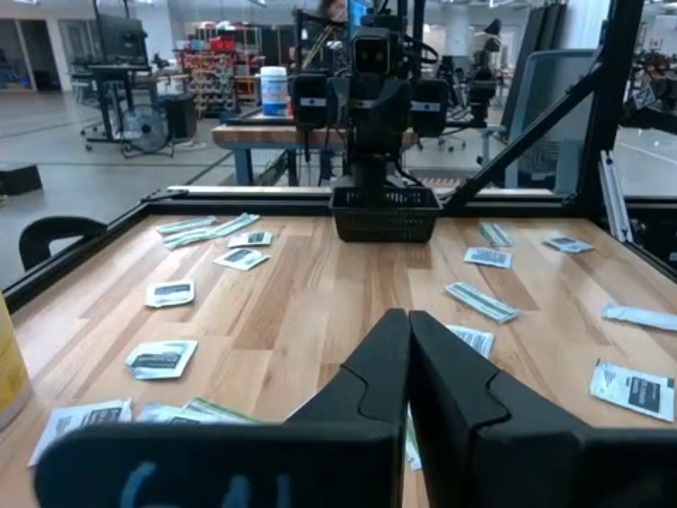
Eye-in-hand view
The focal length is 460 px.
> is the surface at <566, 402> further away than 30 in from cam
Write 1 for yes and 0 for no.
0
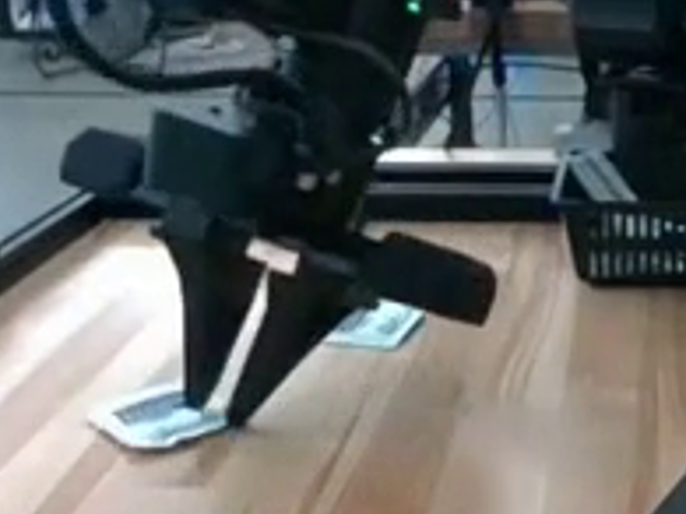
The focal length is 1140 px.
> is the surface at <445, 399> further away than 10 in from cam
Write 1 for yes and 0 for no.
1
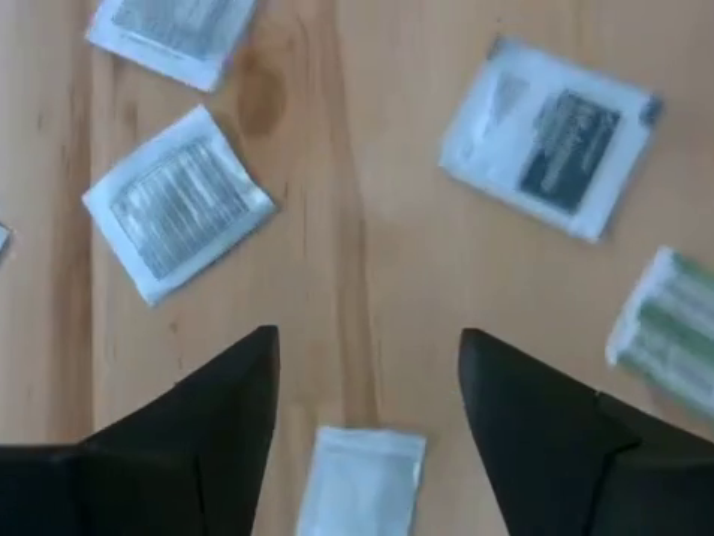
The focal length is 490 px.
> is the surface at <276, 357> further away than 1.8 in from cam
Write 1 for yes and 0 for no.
1
